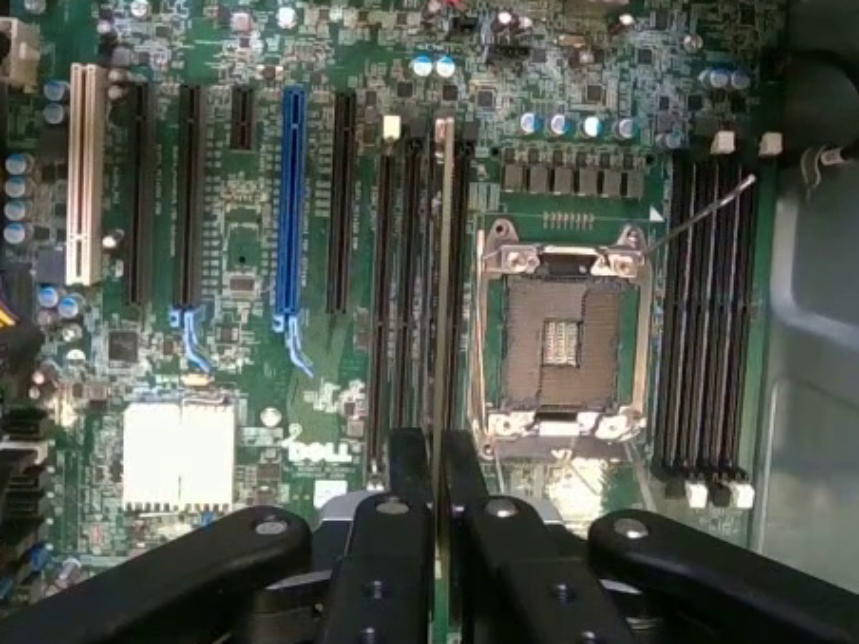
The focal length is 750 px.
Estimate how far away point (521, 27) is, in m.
0.30
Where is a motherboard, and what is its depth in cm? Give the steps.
Position in the image: (312, 223)
Edges: (9, 282), (766, 256)
Apparent size = √((766 - 9)² + (282 - 256)²) = 757 px
Physical size ≈ 31.1 cm
Depth = focal length · physical size / apparent size = 750 · 31.1 / 757 = 30.8 cm
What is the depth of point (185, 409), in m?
0.30
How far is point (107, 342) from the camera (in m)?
0.31
